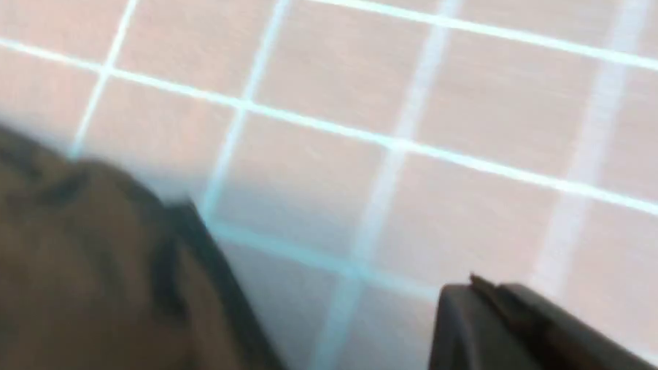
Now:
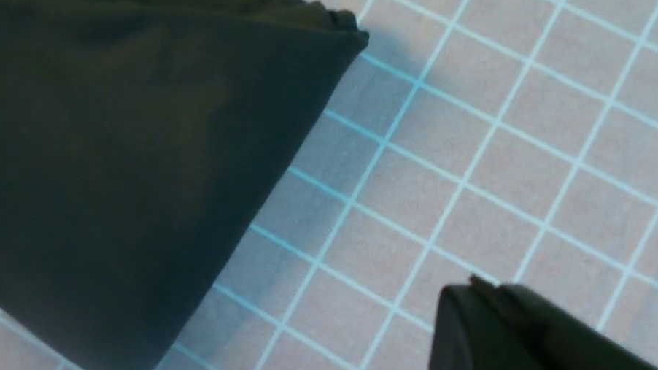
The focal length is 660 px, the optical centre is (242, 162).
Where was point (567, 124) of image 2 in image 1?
[511, 259]
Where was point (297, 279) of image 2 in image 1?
out of view
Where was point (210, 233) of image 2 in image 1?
out of view
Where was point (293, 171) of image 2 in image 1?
out of view
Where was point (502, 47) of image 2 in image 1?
[347, 127]
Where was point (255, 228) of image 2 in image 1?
out of view
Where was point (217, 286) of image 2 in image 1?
out of view
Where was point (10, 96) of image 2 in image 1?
out of view
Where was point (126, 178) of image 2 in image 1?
out of view
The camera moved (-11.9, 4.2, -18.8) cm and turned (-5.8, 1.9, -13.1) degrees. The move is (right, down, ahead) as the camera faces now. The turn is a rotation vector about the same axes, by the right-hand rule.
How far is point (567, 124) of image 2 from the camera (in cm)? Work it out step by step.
Match in image 1: (511, 259)
Lens distortion: small
With the camera's turn undone = (511, 259) rotated by (5.8, -1.9, 13.1) degrees = (462, 246)
Parallax in y = 246 - 124 = 122 px
Pixels from centre = 246 - 162 = 84 px
Depth = (focal length * move down - pixels from centre * move ahead) / parallax = (660 * 4.2 - 84 * (-18.8)) / 122 = (2772 - (-1579.2)) / 122 = 4351.2 / 122 = 35.7 cm
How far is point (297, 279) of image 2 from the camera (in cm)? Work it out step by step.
Match in image 1: out of view, so can't triangulate
Depth by eye ~ 36.8 cm
